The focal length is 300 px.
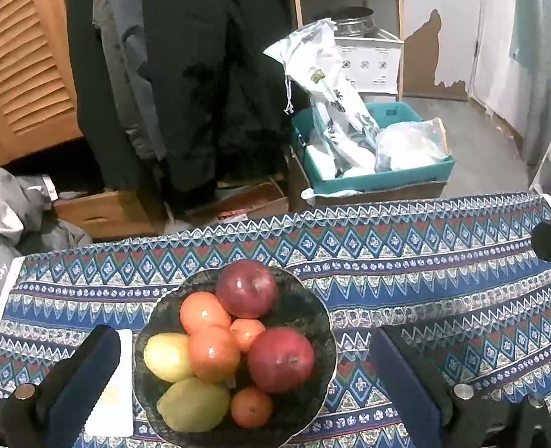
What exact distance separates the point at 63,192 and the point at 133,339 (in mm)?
728

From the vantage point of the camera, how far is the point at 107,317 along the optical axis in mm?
396

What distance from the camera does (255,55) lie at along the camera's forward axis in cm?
54.3

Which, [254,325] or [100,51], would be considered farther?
[100,51]

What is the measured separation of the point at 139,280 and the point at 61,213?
0.64 meters

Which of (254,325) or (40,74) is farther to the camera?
(40,74)

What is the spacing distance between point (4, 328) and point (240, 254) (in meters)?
0.45

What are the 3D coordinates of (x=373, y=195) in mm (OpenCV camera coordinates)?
(209, -61, 619)

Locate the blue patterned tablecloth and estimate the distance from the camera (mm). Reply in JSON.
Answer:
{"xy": [442, 262], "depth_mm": 429}

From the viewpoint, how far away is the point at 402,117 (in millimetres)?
765

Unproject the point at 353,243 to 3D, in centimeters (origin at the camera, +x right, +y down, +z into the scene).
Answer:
(11.8, 2.9, 44.4)

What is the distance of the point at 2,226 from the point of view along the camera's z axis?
0.43 m

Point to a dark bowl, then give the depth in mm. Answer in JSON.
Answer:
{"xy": [309, 301], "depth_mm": 340}

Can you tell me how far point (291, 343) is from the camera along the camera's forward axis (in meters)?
0.29

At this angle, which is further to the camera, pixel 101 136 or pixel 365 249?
pixel 101 136

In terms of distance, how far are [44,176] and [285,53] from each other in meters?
0.86

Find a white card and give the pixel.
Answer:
(112,394)

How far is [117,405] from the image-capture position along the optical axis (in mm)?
299

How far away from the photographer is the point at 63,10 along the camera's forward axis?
39.8cm

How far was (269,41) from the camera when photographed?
54.5 cm
